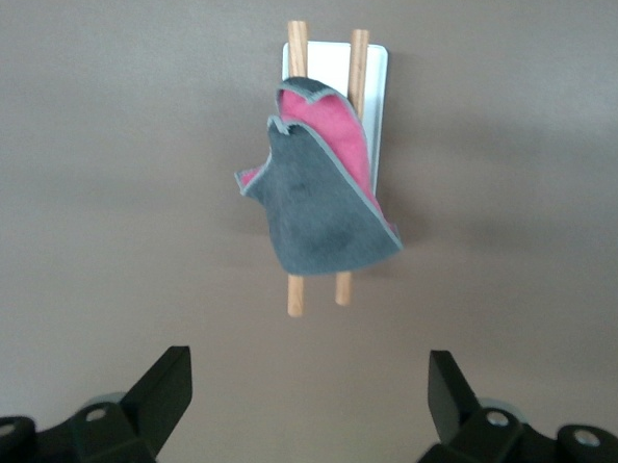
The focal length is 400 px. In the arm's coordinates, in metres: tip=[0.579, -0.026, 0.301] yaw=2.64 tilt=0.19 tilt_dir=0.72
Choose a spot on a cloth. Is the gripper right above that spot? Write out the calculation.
Cloth: at (329, 226)
Going straight down, the gripper lands at: (337, 235)
Offset right in the picture ≈ -0.007 m
Offset up in the picture ≈ 0.009 m
Picture right, in the arm's axes = (cos(yaw), sin(yaw)) = (cos(2.64), sin(2.64)) = (-0.877, 0.481)
Picture up, in the arm's axes = (-sin(yaw), cos(yaw)) = (-0.481, -0.877)
Move = offset right * picture right + offset up * picture up = -0.007 * (-0.877, 0.481) + 0.009 * (-0.481, -0.877) = (0.002, -0.011) m
New position = tip + move = (0.579, -0.026) + (0.002, -0.011) = (0.581, -0.037) m
Length of the move = sqrt(0.002^2 + (-0.011)^2) = 0.011 m
Lined up (within 0.02 m)? 0.011 < 0.02, so yes
